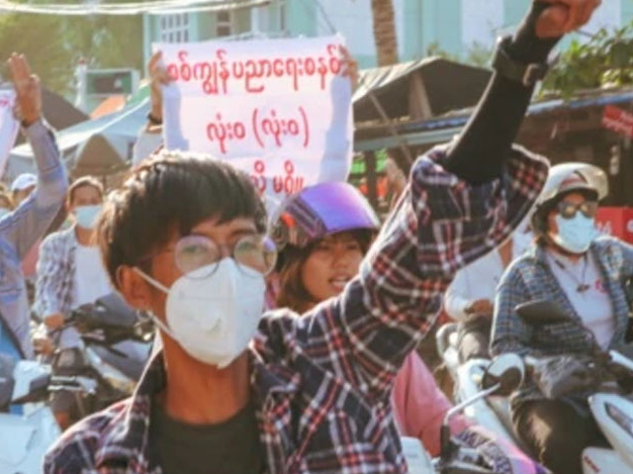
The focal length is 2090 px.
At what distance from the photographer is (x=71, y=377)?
714 cm

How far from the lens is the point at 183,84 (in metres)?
9.98

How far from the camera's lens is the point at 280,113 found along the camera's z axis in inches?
387

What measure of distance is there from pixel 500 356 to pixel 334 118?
10.1 feet

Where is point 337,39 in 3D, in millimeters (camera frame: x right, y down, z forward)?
(99, -946, 10012)

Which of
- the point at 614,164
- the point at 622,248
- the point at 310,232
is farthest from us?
the point at 614,164

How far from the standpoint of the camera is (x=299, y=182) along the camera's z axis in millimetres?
9571

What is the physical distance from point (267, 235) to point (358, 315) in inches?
17.3

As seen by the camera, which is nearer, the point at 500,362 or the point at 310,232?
the point at 310,232

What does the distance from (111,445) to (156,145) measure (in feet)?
19.6

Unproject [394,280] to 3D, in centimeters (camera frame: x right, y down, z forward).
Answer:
(12, 6, 308)

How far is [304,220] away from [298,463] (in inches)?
78.9

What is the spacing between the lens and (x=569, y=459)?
294 inches

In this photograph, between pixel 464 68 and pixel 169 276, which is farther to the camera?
pixel 464 68

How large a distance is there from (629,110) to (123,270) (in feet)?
47.1

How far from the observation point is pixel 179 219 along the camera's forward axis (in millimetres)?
3354

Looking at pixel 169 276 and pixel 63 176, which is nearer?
pixel 169 276

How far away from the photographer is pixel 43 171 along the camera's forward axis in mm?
7516

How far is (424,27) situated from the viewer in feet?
139

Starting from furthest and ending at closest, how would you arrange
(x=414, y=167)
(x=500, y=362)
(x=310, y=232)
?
(x=500, y=362) → (x=310, y=232) → (x=414, y=167)

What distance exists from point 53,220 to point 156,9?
22116mm

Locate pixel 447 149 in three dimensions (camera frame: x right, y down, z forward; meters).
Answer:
(0.19, -0.13, 2.99)

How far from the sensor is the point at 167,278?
3.41 metres
